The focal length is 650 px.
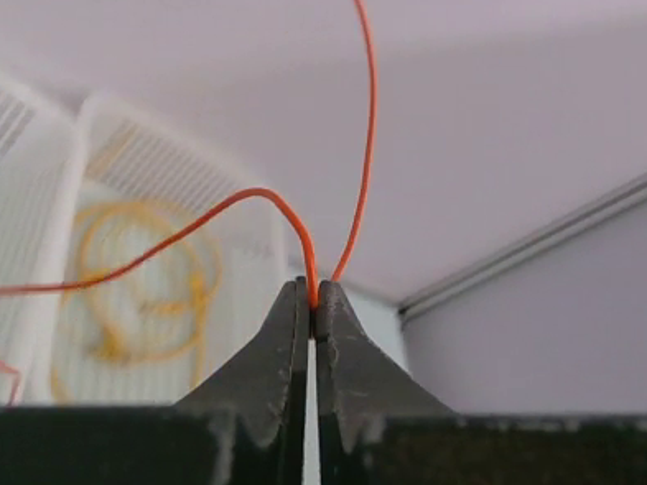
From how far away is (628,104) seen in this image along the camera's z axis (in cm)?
78.5

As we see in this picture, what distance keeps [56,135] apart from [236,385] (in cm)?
55.3

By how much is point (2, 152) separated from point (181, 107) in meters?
0.18

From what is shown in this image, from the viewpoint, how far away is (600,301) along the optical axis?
3.057 ft

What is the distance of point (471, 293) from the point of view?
1.08m

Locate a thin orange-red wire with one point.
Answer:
(371, 50)

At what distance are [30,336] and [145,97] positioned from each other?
29.5cm

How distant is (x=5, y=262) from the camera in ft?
1.70

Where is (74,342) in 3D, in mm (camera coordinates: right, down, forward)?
(-228, 92, 588)

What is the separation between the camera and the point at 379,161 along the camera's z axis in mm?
799

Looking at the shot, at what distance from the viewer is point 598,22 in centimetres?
66.4

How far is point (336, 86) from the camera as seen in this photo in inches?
26.85

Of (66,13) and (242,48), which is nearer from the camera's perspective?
(66,13)

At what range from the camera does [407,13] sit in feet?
2.02

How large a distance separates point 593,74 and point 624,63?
3.6cm

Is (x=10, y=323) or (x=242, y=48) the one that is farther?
(x=242, y=48)

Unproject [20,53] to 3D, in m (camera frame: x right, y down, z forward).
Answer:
(-0.281, -0.176, 0.586)

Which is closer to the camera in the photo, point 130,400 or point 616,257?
point 130,400
